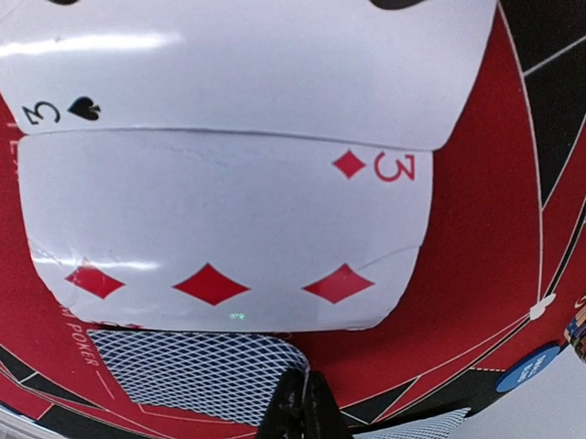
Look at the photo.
From the viewpoint of this photo, the point at 214,197 is 5.4 cm away.
For the point at 92,369 versus the point at 30,201, closer to the camera is the point at 30,201.
The real-world distance between the point at 214,197 and the point at 378,402 is approximately 13.0 cm.
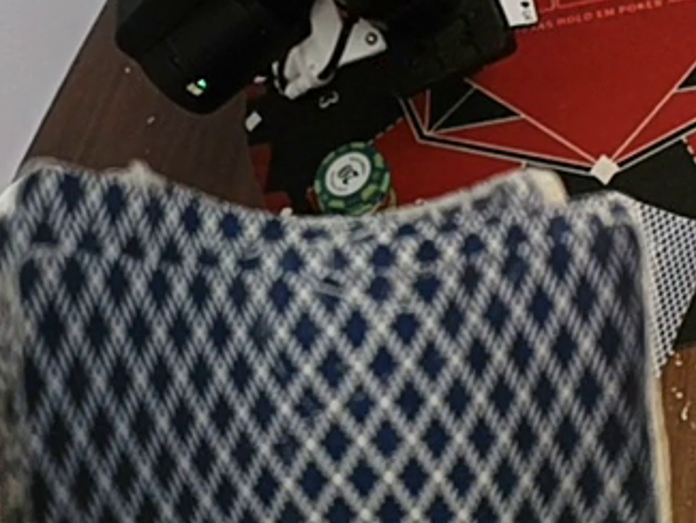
From the viewpoint of this photo, the blue-backed deck at 337,429 is 5.0 cm away.
For the point at 183,183 versus the point at 33,84, closer to the camera is the point at 183,183.
The real-world distance between the point at 634,187 and the point at 183,183 is approximately 30.6 cm.
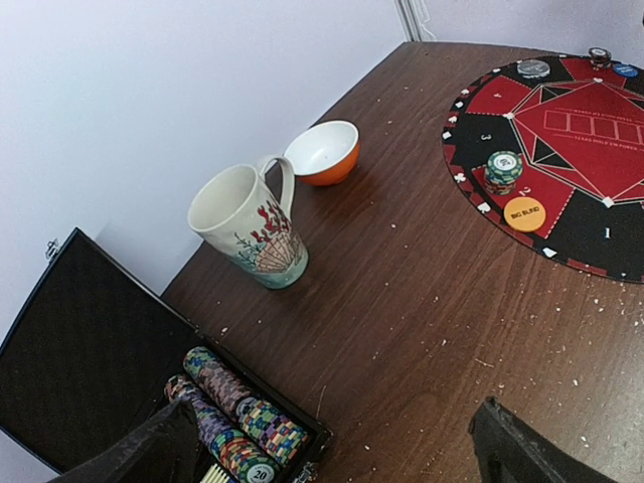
From the viewpoint of this photo, the black case at 92,372 is 32.5 cm away.
For the orange disc at 524,213 versus the point at 369,197, closer to the camera is the orange disc at 524,213.
The real-world distance between the black case at 92,372 and the orange disc at 524,213 is approximately 54.3 cm.
